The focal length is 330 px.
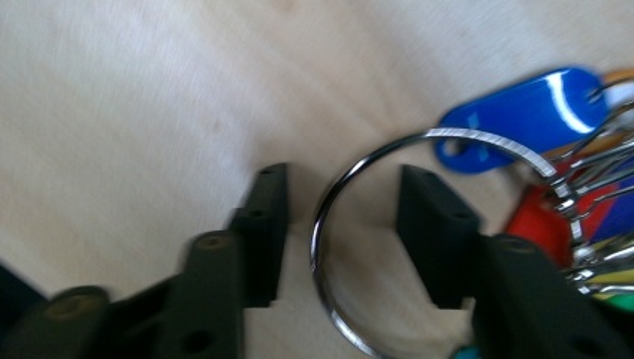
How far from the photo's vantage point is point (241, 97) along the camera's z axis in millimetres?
100

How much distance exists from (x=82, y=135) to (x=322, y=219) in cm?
8.2

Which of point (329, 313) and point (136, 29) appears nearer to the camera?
point (136, 29)

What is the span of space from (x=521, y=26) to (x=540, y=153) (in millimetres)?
37

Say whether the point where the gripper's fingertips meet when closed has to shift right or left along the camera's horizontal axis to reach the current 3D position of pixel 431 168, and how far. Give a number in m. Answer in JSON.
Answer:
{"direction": "right", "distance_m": 0.028}

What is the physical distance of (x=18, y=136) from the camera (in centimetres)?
10.5

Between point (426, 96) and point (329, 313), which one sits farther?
point (329, 313)

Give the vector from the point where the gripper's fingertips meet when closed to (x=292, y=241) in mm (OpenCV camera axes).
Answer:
(-17, 15, 1)

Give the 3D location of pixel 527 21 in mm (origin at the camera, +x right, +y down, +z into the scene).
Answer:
(60, -45, 92)

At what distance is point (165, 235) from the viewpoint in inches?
4.50

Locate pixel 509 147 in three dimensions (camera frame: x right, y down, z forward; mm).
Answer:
(56, -9, 93)

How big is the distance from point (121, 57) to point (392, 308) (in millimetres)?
124

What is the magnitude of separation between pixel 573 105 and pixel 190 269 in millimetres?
108

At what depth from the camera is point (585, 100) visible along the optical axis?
0.091 m

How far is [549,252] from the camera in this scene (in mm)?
103

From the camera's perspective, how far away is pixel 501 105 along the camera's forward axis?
9.3 centimetres

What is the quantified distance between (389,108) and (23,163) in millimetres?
121

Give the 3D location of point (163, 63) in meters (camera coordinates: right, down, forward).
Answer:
(-0.046, -0.035, 0.097)

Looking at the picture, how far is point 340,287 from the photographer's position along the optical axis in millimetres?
119

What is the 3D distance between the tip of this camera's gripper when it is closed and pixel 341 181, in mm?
9

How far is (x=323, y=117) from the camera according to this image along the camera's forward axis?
0.331ft

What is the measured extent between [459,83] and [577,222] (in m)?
0.054

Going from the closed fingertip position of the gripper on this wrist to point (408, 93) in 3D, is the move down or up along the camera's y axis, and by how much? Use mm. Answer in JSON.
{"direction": "up", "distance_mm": 32}

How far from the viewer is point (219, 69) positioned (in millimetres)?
97

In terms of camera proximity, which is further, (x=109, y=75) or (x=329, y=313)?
(x=329, y=313)
